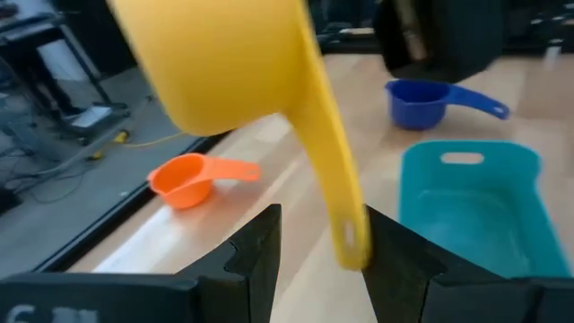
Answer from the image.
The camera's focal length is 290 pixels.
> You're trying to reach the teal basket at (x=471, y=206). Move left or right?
Right
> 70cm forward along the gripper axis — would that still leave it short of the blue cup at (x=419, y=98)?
No
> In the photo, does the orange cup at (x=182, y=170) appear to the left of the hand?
Yes
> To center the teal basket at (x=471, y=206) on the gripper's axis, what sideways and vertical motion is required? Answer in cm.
16cm right, 8cm down
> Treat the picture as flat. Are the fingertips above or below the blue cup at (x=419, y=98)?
Below
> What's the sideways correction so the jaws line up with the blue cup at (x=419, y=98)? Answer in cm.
16cm right
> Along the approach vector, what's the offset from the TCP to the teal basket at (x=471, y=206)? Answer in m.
0.15m
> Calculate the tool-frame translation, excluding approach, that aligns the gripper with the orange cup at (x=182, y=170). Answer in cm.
16cm left, 8cm down
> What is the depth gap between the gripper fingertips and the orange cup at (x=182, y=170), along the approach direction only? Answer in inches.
11in
